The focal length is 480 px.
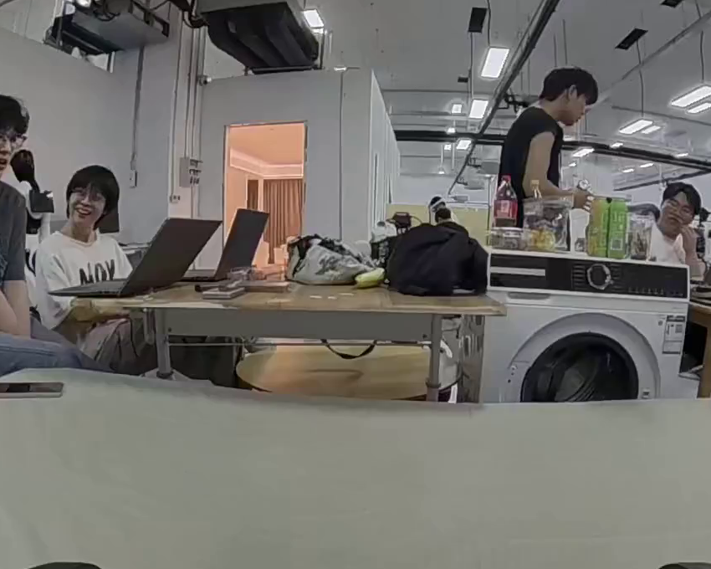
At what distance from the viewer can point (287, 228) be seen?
22.214 ft

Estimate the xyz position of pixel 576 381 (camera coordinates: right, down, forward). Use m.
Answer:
(0.600, 0.253, 1.181)

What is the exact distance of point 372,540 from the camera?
1.384 ft

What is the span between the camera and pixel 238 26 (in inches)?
185.60

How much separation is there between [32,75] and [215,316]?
187.63 inches

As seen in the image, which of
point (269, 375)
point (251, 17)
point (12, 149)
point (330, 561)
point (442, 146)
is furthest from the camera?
point (442, 146)

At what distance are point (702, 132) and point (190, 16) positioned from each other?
817.6cm

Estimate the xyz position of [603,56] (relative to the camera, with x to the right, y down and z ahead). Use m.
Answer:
(4.546, -4.385, 7.557)

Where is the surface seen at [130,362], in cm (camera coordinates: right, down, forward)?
(-73.8, 24.2, 143.3)

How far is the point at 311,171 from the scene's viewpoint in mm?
6092

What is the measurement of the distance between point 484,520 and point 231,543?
10.49 inches

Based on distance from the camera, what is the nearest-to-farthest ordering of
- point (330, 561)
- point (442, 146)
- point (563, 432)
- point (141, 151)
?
point (330, 561), point (563, 432), point (141, 151), point (442, 146)

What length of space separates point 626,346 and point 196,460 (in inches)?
42.75

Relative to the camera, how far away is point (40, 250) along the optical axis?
1.53 m

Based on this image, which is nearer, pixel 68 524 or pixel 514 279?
pixel 68 524

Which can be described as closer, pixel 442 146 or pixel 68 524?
pixel 68 524

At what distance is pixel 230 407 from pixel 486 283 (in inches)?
27.01

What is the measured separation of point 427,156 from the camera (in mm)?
8122

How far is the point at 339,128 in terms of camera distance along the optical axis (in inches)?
236.96

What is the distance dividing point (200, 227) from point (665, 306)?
1.22 m

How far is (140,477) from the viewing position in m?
0.52

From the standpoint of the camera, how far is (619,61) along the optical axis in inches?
296.08
